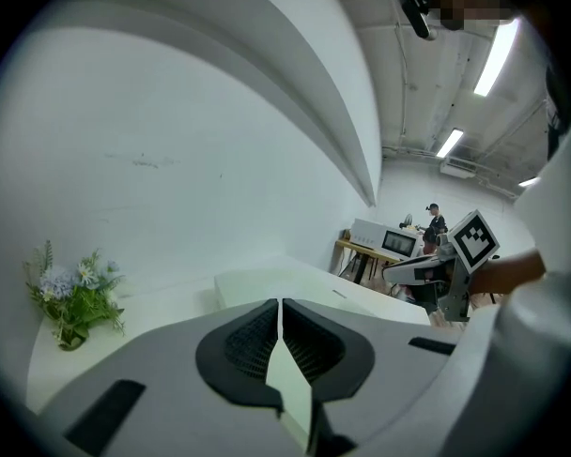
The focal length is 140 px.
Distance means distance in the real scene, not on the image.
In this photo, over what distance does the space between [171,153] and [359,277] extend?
1.821 meters

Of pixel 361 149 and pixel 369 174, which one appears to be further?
pixel 369 174

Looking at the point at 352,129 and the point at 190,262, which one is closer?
the point at 190,262

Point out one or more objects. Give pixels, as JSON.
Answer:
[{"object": "folder", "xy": [262, 286]}]

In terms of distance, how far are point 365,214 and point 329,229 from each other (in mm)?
2539

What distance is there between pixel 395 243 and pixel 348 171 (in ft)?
2.619

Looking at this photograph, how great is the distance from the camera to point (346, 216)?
5.000 feet

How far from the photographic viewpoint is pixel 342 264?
2012 mm

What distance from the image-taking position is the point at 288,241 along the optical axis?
26.13 inches

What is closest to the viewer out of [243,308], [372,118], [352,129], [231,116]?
[243,308]

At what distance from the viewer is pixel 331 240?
1.260 m

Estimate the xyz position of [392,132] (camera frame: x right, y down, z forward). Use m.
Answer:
(2.552, -2.264, 2.535)

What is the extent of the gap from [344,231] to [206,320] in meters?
1.705

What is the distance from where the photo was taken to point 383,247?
115.3 centimetres

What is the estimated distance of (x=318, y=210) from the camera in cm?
86.8

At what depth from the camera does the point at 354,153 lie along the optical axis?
978mm

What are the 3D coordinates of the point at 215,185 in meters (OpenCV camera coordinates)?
(-0.176, -0.110, 0.326)

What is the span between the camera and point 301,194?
0.665 m
